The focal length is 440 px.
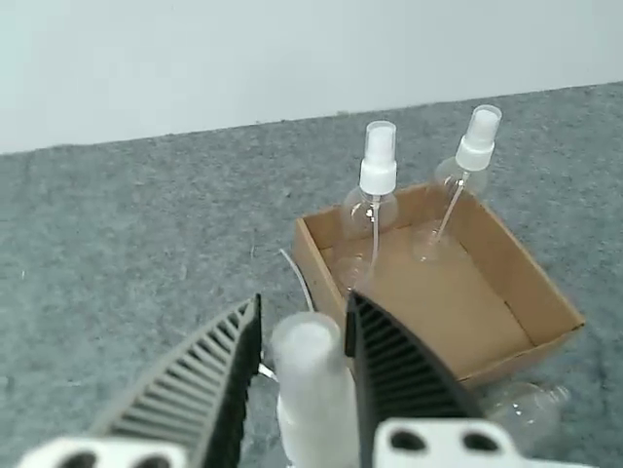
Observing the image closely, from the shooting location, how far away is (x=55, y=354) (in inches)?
10.86

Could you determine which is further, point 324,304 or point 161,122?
point 161,122

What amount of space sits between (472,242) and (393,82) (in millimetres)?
206

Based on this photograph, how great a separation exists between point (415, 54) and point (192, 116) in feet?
0.77

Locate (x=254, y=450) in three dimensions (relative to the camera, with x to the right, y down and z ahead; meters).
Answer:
(-0.028, 0.128, 0.258)

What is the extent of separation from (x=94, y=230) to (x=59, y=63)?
15.9 centimetres

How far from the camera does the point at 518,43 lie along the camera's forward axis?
0.47 m

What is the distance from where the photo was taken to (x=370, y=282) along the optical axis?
327 mm

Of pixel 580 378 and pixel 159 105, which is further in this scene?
pixel 159 105

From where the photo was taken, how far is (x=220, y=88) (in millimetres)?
431

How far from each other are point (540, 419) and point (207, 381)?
28.0 cm

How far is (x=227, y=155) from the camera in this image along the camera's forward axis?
40.5cm

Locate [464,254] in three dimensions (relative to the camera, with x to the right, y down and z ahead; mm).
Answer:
(129, 19, 353)

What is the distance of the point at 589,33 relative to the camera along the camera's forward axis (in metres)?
0.48

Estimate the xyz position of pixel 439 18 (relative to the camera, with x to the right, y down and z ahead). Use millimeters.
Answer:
(132, -206, 430)

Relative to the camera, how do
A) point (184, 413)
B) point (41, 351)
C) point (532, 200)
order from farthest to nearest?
point (532, 200) → point (41, 351) → point (184, 413)

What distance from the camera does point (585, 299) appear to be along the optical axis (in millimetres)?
333

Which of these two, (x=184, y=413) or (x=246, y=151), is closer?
(x=184, y=413)

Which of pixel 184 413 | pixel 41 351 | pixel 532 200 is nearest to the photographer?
pixel 184 413

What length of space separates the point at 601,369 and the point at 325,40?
35.2cm

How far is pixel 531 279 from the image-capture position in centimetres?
30.9

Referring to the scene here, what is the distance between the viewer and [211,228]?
13.84 inches

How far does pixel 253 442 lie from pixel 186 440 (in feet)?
0.68
